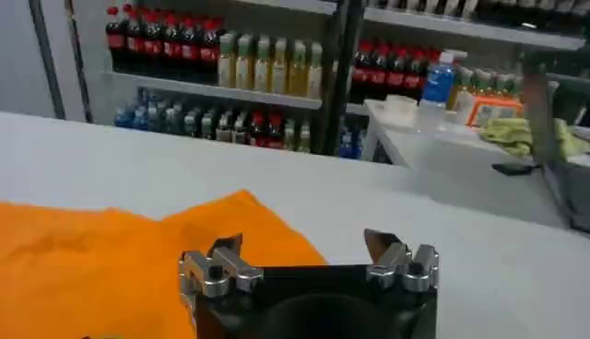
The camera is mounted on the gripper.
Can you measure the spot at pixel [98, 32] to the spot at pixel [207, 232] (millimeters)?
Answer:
Approx. 1894 mm
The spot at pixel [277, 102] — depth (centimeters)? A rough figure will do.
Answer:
Approx. 125 cm
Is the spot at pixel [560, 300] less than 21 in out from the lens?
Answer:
Yes
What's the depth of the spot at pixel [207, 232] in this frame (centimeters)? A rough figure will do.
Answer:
Approx. 34 cm
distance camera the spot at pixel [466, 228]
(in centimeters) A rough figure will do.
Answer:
Approx. 42 cm
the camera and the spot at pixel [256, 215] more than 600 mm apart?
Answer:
No
